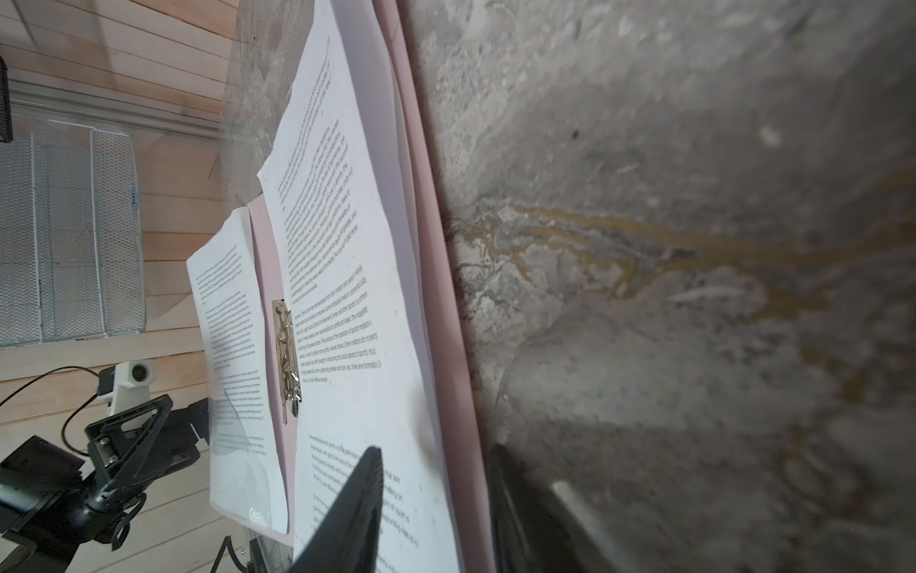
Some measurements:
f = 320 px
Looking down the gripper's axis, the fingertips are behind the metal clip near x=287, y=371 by 5 inches.
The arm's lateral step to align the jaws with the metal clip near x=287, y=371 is 4 inches to the left.
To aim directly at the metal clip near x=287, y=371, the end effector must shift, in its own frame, down.
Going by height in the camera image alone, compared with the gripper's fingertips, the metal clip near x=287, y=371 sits higher.
